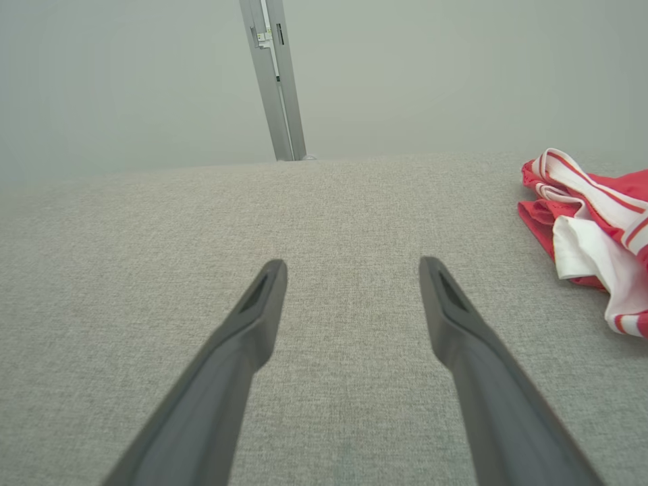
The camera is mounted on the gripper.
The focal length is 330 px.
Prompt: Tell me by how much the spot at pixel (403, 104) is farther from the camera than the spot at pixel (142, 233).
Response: About 35.9 centimetres.

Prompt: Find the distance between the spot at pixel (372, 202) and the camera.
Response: It's about 31.3 centimetres away.

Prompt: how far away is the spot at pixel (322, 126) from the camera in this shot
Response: That's 72.8 centimetres.

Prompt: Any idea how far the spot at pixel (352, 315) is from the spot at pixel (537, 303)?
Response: Approximately 11.7 centimetres.

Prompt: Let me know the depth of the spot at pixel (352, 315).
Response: Roughly 20.9 centimetres.

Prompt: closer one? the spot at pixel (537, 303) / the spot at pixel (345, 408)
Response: The spot at pixel (345, 408) is nearer the lens.

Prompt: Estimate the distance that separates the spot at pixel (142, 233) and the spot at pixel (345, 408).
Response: Straight line: 25.2 centimetres.

